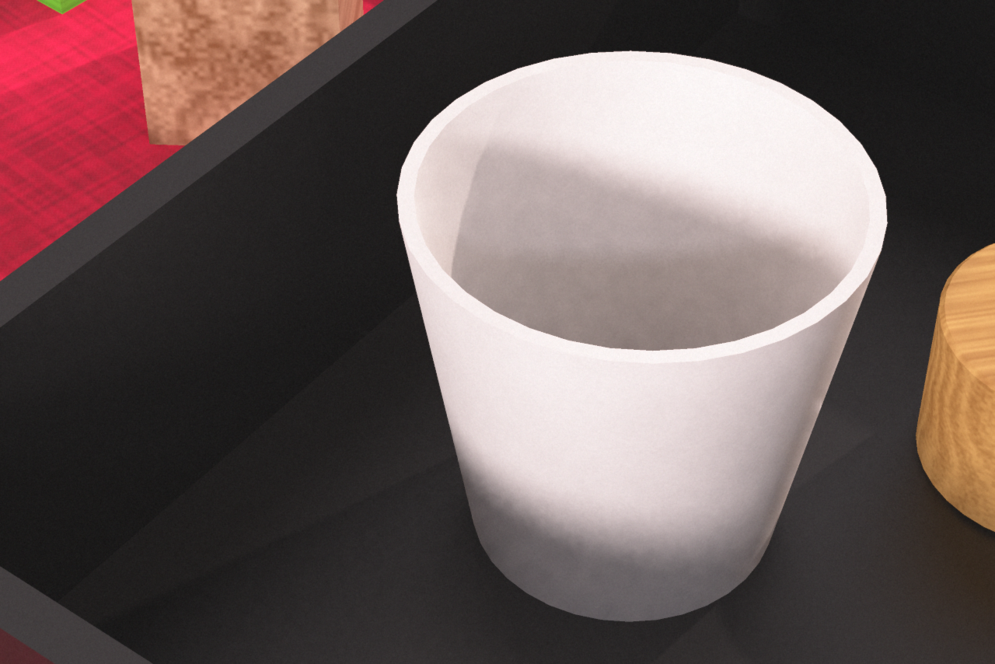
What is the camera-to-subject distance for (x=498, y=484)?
417 mm

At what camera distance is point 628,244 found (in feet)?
1.489

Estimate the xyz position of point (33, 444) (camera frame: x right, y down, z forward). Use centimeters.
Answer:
(-8.3, 2.0, 41.0)

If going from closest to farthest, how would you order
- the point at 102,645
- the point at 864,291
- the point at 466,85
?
the point at 102,645 → the point at 864,291 → the point at 466,85

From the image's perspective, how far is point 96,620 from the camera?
0.434 metres

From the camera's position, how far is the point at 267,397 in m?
0.470

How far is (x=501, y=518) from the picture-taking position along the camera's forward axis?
425 mm

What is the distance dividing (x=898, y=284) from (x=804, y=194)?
8.6cm

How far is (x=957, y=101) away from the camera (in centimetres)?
55.4

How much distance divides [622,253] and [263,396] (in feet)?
0.261

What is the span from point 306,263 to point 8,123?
0.127 metres

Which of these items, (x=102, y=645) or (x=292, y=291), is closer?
(x=102, y=645)

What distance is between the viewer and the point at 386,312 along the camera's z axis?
1.628 ft

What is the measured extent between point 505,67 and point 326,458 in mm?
95

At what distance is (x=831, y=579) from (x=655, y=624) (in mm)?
36

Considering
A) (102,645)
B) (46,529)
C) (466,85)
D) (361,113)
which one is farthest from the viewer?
(466,85)

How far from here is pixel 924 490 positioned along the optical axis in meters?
0.460

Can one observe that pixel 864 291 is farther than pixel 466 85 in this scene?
No

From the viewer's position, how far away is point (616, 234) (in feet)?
1.484

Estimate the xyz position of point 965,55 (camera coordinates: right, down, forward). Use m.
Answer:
(0.112, -0.066, 0.545)

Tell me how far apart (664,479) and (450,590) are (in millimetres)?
62

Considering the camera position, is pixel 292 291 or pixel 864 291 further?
pixel 292 291

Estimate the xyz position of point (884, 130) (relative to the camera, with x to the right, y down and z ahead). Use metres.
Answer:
(0.092, -0.048, 0.547)
